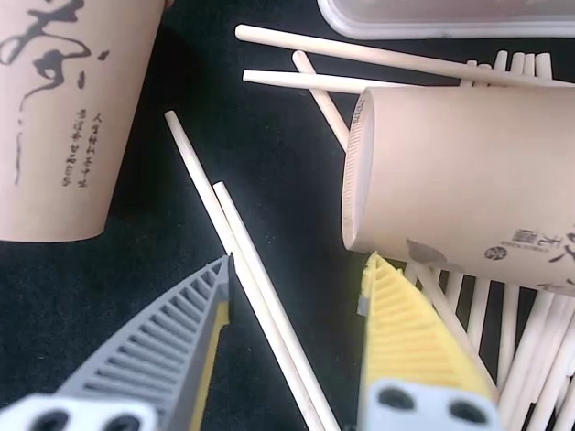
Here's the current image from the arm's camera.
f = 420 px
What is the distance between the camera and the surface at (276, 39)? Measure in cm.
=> Maybe 17.2 cm.
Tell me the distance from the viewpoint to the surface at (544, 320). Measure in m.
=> Estimated at 0.169 m.
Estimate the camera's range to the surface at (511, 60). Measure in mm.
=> Depth: 174 mm.
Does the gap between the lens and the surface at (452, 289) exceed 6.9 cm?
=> yes
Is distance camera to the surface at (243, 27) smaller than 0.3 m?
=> yes
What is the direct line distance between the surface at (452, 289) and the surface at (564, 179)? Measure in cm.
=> approx 7.5 cm
